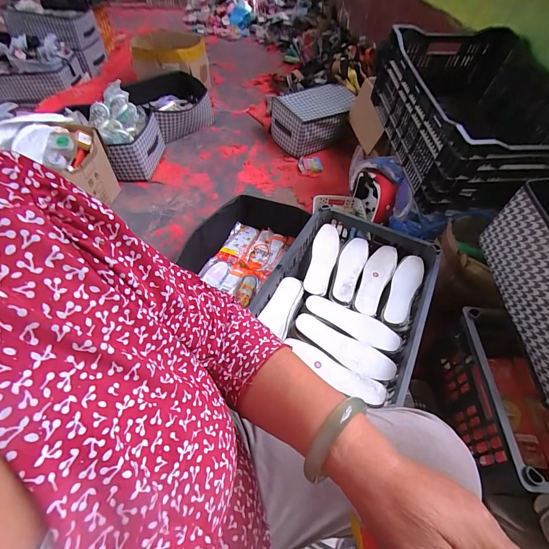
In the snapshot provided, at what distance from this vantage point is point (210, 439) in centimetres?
22.8

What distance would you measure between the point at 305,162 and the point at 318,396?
1.397m

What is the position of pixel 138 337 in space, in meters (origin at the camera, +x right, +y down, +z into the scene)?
(-0.091, 0.042, 0.206)

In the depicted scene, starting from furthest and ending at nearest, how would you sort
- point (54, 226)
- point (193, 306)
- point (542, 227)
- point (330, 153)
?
point (330, 153) → point (542, 227) → point (193, 306) → point (54, 226)

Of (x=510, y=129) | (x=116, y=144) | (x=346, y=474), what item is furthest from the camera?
(x=116, y=144)

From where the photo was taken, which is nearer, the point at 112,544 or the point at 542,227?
the point at 112,544

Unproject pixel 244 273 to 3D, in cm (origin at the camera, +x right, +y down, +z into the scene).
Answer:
(-9.8, -0.3, 100.8)

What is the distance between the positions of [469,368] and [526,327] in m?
0.139

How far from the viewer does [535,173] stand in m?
0.772

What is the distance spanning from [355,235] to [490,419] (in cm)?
52.0

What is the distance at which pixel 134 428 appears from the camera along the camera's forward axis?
0.595 ft

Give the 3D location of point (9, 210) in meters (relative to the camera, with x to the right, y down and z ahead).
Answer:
(-0.135, -0.032, 0.157)

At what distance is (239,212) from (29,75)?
6.284 ft

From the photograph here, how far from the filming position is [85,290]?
7.04 inches

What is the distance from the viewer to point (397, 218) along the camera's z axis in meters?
1.010

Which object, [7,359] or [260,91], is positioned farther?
[260,91]

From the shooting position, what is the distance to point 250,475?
0.295m

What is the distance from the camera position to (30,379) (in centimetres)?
14.5

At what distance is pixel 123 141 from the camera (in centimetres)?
134.4

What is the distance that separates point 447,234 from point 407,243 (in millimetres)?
116

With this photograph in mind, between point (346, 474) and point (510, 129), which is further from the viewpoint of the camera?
point (510, 129)

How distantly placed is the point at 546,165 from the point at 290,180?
0.918 m

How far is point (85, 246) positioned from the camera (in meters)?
0.186
